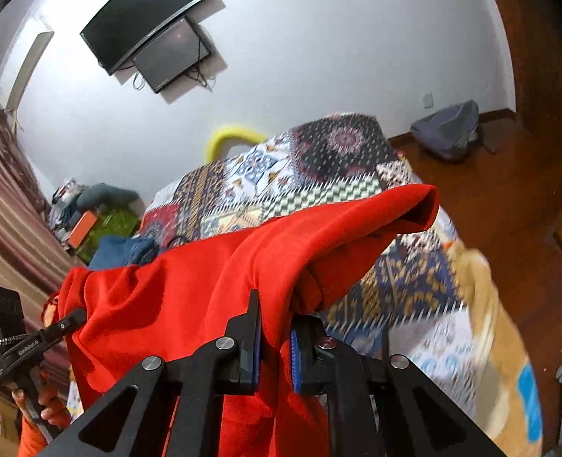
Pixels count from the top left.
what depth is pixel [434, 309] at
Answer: I'd estimate 8.1 in.
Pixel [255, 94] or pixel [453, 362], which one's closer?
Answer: Pretty sure it's pixel [453, 362].
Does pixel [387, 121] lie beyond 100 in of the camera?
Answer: no
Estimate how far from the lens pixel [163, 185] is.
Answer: Pixel [163, 185] sits about 59.5 in away.
